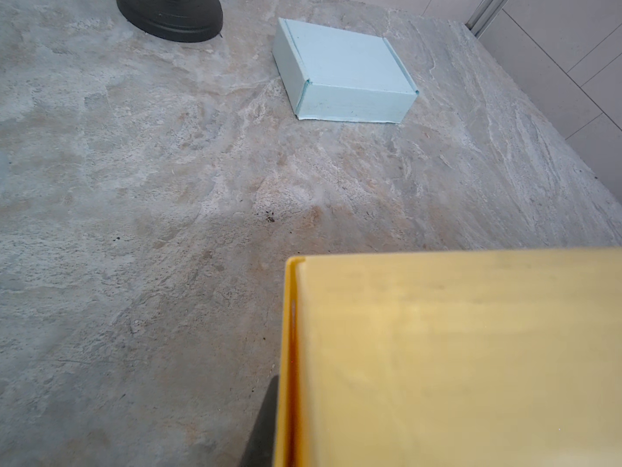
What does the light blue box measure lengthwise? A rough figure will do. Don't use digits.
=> seventeen centimetres
